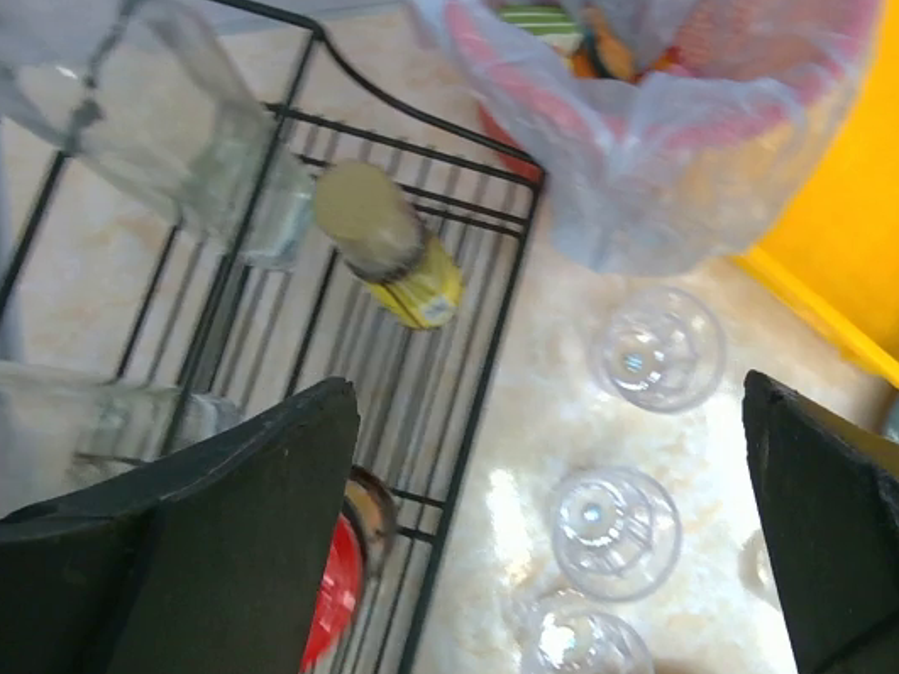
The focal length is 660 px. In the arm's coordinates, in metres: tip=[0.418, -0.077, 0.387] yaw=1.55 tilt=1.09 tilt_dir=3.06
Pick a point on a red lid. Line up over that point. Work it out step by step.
Red lid: pixel (342, 576)
Where the gripper would land: (496, 437)
Error right in the image ≈ -0.059 m
Error up in the image ≈ -0.054 m
Image right, in the arm's axes = (cos(yaw), sin(yaw)) = (cos(1.55), sin(1.55)) = (0.021, 1.000)
Image up, in the arm's axes = (-sin(yaw), cos(yaw)) = (-1.000, 0.021)
Move = error right · image right + error up · image up = -0.059 · (0.021, 1.000) + (-0.054) · (-1.000, 0.021) = (0.053, -0.060) m
Goal = tip + move = (0.418, -0.077) + (0.053, -0.060) = (0.471, -0.137) m
Length of the move = √(0.053² + (-0.060)²) = 0.080 m
Lined up already (within 0.02 m)? 0.080 ≥ 0.02, so no
